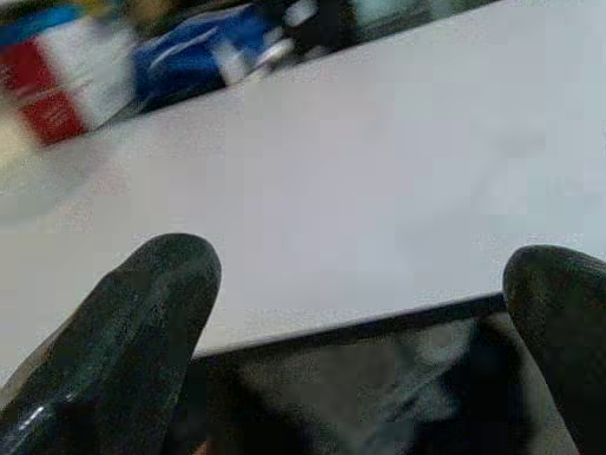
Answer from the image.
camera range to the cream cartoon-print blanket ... No cream cartoon-print blanket in view.
red box position in the image ... (54, 86)
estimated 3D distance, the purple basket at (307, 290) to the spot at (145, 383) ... Not found.
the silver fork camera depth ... Not in the image.
